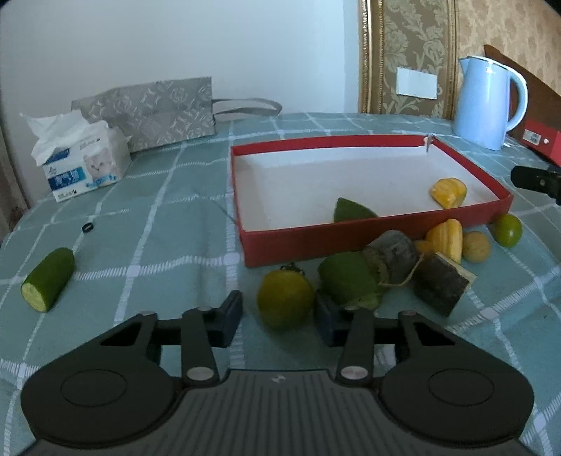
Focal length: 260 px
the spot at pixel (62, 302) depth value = 17cm
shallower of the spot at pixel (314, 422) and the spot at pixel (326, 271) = the spot at pixel (314, 422)
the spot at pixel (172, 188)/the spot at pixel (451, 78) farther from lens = the spot at pixel (451, 78)
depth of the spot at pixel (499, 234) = 20cm
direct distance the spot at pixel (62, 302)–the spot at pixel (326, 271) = 22cm
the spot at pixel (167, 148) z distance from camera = 45cm
